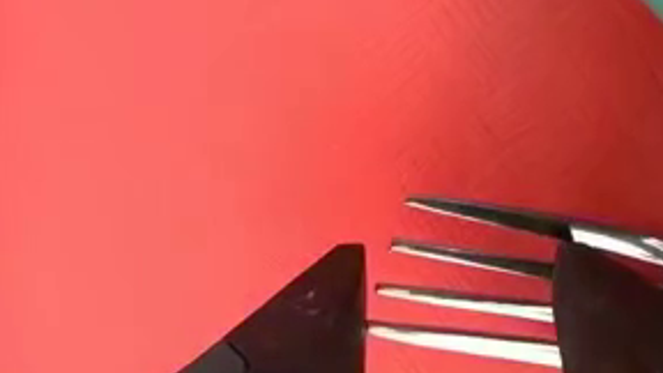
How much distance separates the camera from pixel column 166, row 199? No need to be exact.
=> 13 cm
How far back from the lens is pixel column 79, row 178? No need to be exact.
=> 13 cm
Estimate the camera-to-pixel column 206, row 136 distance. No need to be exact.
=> 12 cm
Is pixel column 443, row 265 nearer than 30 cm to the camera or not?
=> Yes
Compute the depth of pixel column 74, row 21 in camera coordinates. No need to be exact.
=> 12 cm
